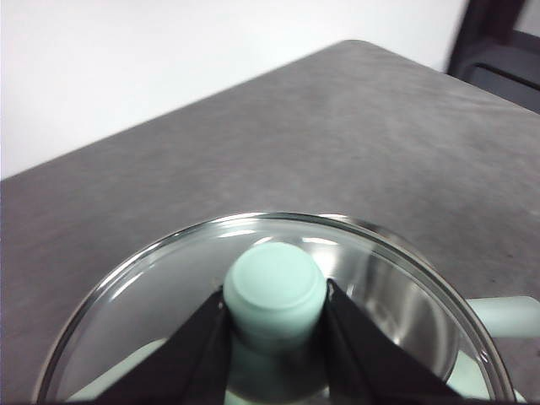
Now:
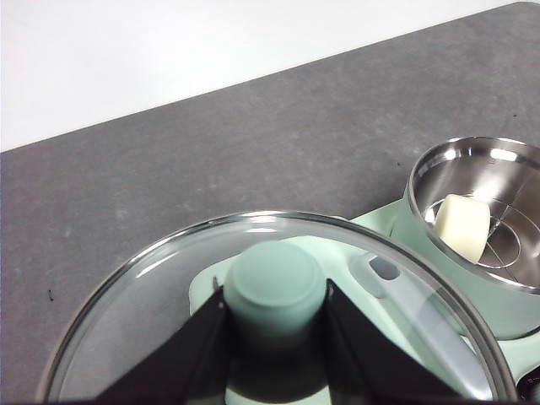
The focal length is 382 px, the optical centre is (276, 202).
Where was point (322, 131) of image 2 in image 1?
[161, 205]
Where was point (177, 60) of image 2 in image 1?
out of view
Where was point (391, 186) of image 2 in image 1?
hidden
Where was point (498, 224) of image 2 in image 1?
hidden
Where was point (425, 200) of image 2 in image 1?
hidden
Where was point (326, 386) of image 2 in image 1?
moved
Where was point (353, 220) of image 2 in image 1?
hidden
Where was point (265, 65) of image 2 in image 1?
[86, 133]
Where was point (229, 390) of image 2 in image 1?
moved
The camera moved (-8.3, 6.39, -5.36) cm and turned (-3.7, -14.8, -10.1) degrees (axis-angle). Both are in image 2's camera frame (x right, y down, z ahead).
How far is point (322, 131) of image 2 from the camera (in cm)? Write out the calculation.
Same point in image 1: (161, 205)
Lens distortion: small
Without the rotation = (161, 205) rotated by (3.7, 14.8, 10.1) degrees = (266, 170)
Parallax in x = 266 − 322 = -56 px
Pixels from centre = 266 − 276 = -10 px
Depth = (focal length × move right − pixels from centre × move ahead) / parallax = (382 × (-8.3) − (-10) × (-5.36)) / (-56) = (-3170.6 − 53.6) / (-56) = -3224.2 / (-56) = 57.6 cm
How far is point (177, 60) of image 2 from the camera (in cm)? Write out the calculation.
Same point in image 1: out of view, so can't triangulate
Estimated depth ≈ 58.2 cm
